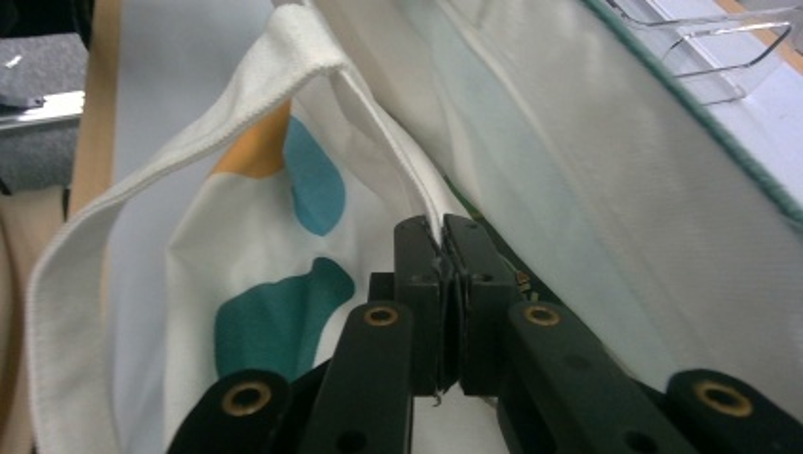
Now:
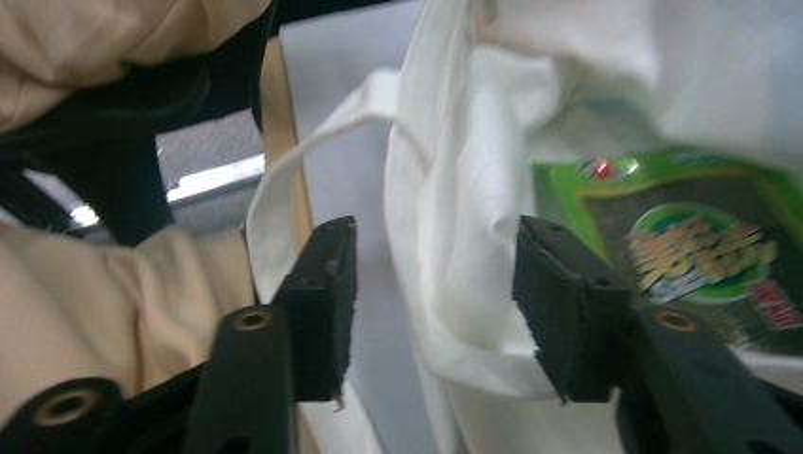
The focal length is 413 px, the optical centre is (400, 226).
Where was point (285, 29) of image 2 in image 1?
out of view
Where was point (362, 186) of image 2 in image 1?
[176, 177]
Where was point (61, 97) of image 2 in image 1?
out of view
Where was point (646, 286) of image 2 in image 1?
hidden
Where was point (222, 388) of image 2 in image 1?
on the gripper
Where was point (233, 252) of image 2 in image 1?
[49, 220]
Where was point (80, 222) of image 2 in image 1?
out of view
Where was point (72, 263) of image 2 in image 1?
out of view
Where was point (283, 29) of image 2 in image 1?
out of view
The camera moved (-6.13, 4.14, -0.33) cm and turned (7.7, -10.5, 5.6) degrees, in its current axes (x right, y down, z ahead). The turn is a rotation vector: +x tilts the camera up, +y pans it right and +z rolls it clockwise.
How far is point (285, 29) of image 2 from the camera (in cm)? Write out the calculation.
Same point in image 1: out of view, so can't triangulate
Depth by eye ~ 41.6 cm
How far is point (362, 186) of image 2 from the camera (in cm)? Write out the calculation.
Same point in image 1: (176, 177)
Lens distortion: small
With the camera's turn undone = (176, 177) rotated by (-7.7, 10.5, -5.6) degrees = (266, 251)
Shift in x = 266 - 362 = -96 px
Pixels from centre = 266 - 400 = -134 px
Depth = (focal length * move right - pixels from centre * move ahead) / shift = (413 * (-6.13) - (-134) * (-0.33)) / (-96) = (-2531.69 - 44.22) / (-96) = -2575.91 / (-96) = 26.8 cm
